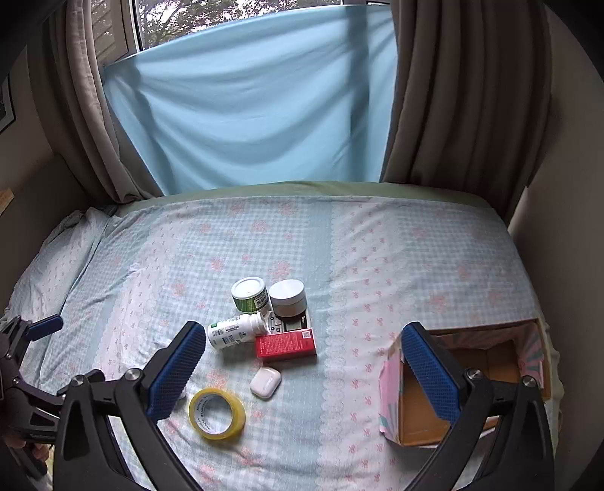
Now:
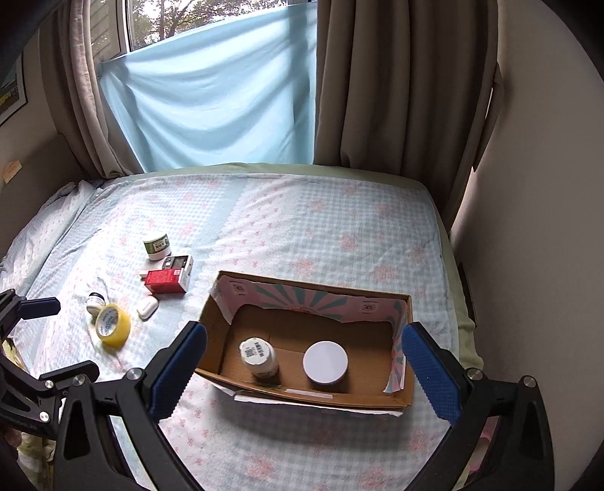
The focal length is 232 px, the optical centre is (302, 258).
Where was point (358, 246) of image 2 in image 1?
[471, 274]
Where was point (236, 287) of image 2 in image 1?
hidden
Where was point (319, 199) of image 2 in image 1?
[417, 225]
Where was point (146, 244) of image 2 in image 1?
[242, 300]
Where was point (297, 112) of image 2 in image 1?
[354, 123]
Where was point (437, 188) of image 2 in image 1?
[495, 202]
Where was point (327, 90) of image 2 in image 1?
[409, 106]
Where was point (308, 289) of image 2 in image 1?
[480, 331]
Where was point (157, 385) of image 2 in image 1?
on the gripper
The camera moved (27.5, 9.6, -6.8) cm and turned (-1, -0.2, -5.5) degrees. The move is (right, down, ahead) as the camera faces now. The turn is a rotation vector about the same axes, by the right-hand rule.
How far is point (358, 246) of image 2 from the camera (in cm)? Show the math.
Same point in image 1: (471, 274)
Lens distortion: too large to triangulate
Depth by eye ~ 51.7 cm
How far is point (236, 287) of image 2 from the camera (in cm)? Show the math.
Same point in image 1: hidden, so can't triangulate
Depth by eye ~ 39.8 cm
